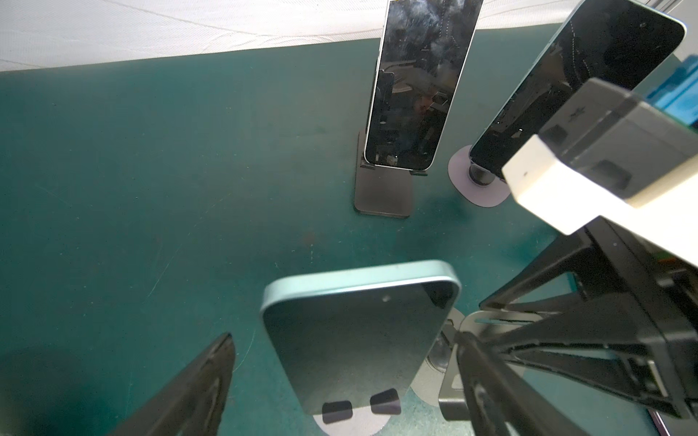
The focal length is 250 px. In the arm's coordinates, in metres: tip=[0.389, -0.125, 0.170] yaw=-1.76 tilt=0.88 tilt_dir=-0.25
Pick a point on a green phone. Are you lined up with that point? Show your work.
Green phone: at (354, 362)
Where the gripper would land if lowered vertically: (341, 349)
Gap right in the picture ≈ 0.007 m
Gap up in the picture ≈ -0.007 m
Picture right, in the arm's axes = (cos(yaw), sin(yaw)) = (cos(-1.76), sin(-1.76)) = (-0.188, -0.982)
Picture up, in the arm's axes = (-sin(yaw), cos(yaw)) = (0.982, -0.188)
Move = gap right * picture right + gap up * picture up = 0.007 * (-0.188, -0.982) + (-0.007) * (0.982, -0.188) = (-0.008, -0.006) m
Goal = tip + move = (0.389, -0.125) + (-0.008, -0.006) = (0.381, -0.131) m
Distance to move = sqrt((-0.008)^2 + (-0.006)^2) = 0.010 m
Lined up (within 0.02 m)? 0.010 < 0.02, so yes
